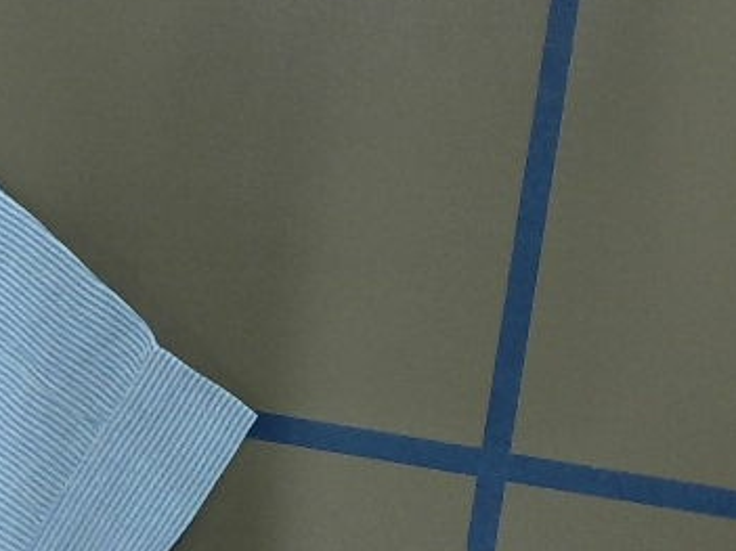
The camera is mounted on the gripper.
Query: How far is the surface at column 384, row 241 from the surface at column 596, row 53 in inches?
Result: About 4.0 inches
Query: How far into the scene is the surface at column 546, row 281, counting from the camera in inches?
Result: About 13.7 inches
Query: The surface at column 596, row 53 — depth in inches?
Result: About 13.7 inches
